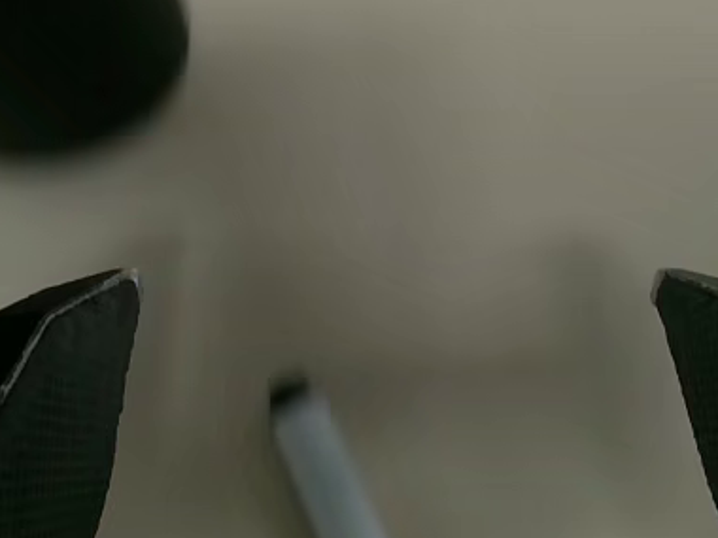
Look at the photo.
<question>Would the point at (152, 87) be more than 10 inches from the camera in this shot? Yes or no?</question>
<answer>no</answer>
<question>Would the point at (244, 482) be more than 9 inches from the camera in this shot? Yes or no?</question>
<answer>no</answer>
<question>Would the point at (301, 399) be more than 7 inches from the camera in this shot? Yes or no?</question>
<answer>no</answer>
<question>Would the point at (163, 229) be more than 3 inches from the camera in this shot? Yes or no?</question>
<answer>yes</answer>
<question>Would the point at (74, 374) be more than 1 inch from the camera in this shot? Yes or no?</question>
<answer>yes</answer>
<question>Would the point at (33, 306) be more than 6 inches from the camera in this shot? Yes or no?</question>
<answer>no</answer>
